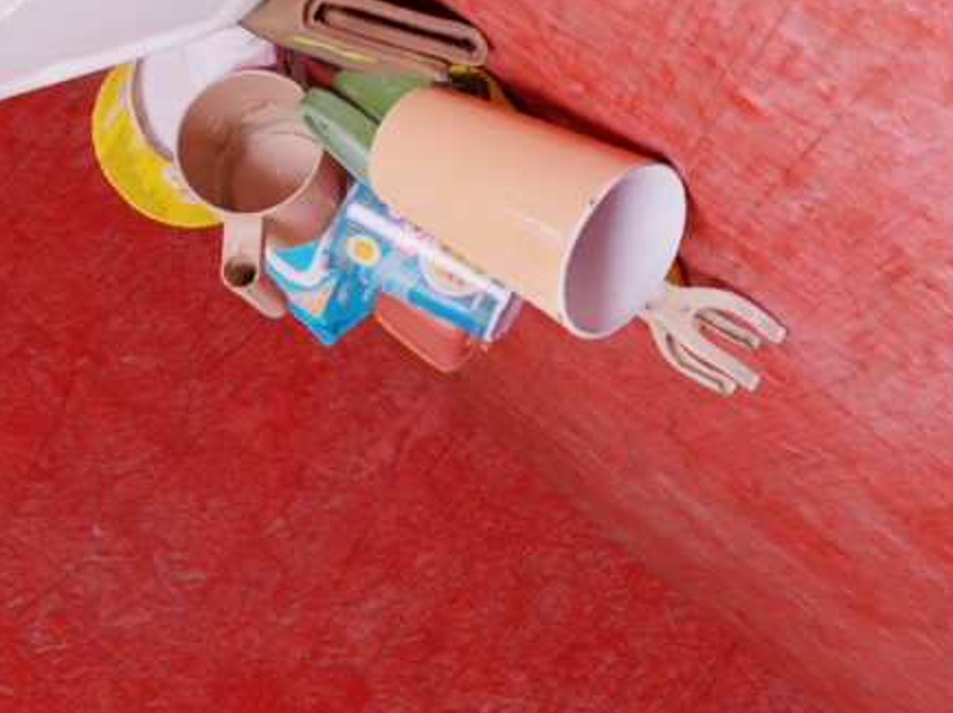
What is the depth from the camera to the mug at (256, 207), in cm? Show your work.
Opposite edges: (200, 94), (287, 313)
Physical size parallel to the image plane ≈ 13.4 cm
Apparent size = sqrt((287 - 200)^2 + (313 - 94)^2) = 236 px
Focal length ≈ 2010 px
Depth = focal length * physical size / apparent size = 2010 * 13.4 / 236 = 114.1 cm
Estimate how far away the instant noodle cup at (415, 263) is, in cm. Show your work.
Opposite edges: (337, 213), (502, 335)
Physical size parallel to the image plane ≈ 12.1 cm
Apparent size = sqrt((502 - 337)^2 + (335 - 213)^2) = 205 px
Depth = focal length * physical size / apparent size = 2010 * 12.1 / 205 = 118.6 cm
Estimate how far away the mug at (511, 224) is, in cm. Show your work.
Opposite edges: (370, 156), (670, 269)
Physical size parallel to the image plane ≈ 13.6 cm
Apparent size = sqrt((670 - 370)^2 + (269 - 156)^2) = 321 px
Depth = focal length * physical size / apparent size = 2010 * 13.6 / 321 = 85.2 cm
